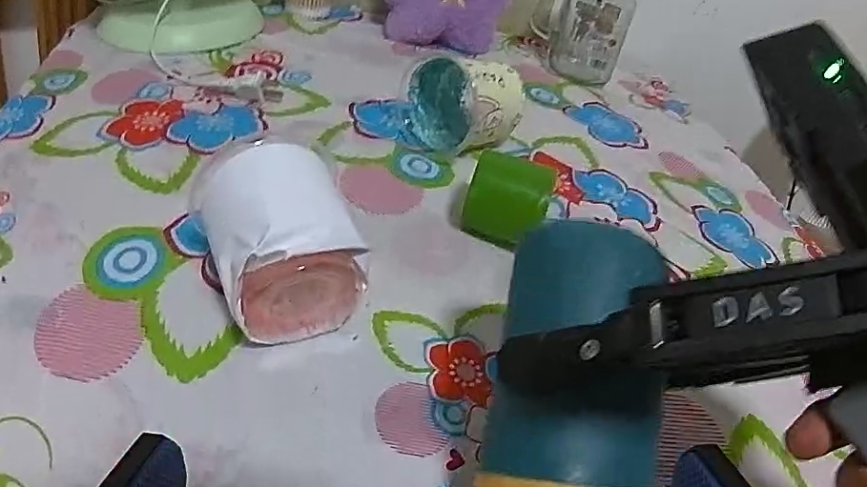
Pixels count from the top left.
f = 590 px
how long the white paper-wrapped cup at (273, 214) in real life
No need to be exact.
about 4 inches

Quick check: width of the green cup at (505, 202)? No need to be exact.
about 2 inches

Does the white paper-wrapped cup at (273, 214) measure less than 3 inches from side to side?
yes

